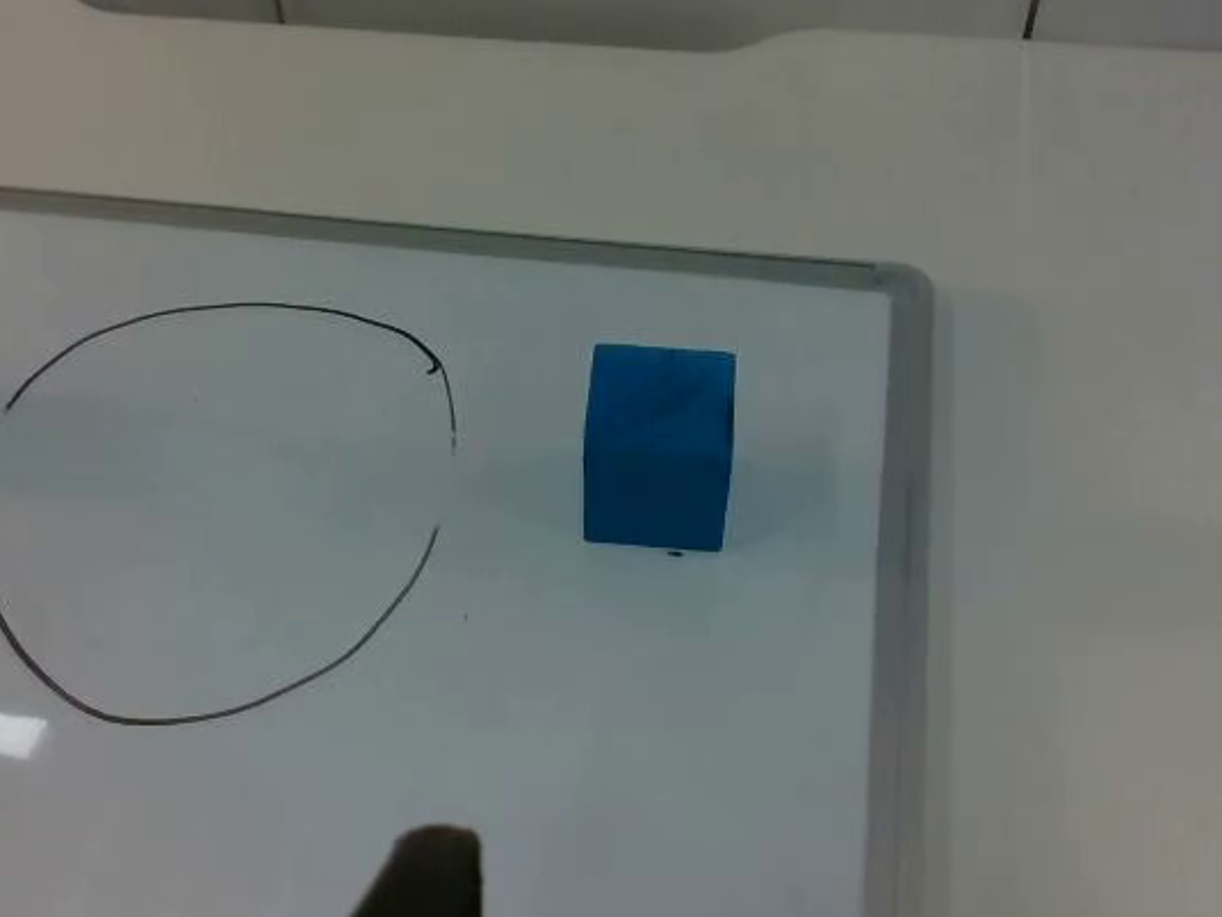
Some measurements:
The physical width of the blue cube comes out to 4.7 cm.
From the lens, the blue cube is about 45.4 cm away.
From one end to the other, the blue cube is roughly 6.7 cm.
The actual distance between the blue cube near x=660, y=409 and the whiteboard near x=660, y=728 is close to 10.4 cm.
